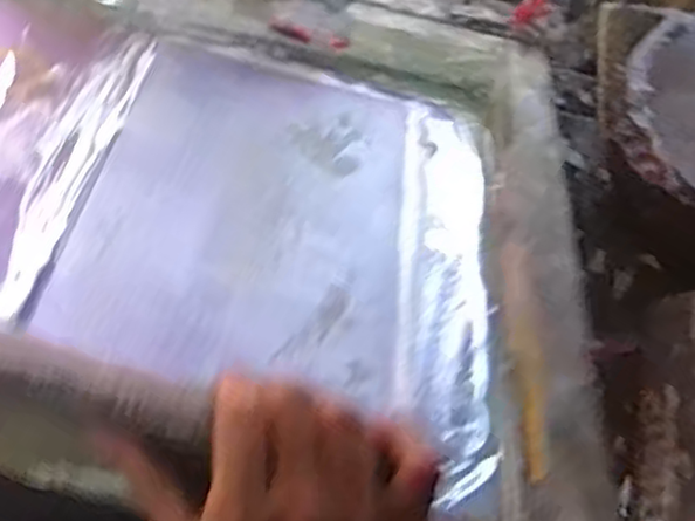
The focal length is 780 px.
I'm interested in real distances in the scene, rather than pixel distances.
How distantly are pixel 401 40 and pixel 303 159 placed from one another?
0.16 meters

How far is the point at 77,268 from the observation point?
1.494 feet

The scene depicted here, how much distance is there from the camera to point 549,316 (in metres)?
0.47

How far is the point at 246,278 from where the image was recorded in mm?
490

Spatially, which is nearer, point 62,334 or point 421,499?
point 421,499

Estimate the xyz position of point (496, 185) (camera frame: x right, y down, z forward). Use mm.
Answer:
(102, -56, 592)

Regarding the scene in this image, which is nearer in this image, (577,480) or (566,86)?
(577,480)

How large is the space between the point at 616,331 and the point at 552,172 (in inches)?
6.50

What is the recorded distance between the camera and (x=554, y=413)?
43.2 cm

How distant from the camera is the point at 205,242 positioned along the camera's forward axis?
19.70 inches

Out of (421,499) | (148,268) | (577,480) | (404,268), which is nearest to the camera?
(421,499)

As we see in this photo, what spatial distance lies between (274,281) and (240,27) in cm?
27.4

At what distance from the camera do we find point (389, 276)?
0.52 m

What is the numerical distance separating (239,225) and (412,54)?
0.26m

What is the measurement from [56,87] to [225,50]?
145 mm

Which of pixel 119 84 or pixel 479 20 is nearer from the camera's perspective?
pixel 119 84

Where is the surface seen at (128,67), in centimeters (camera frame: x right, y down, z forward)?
(-17.4, -15.4, 59.1)

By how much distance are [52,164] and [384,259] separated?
0.23m

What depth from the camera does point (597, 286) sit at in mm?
695

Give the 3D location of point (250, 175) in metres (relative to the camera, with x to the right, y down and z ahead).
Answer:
(-0.070, -0.061, 0.546)

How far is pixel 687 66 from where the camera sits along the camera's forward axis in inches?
27.87

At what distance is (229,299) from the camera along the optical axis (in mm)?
477

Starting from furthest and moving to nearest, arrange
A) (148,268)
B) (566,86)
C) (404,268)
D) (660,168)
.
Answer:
1. (566,86)
2. (660,168)
3. (404,268)
4. (148,268)
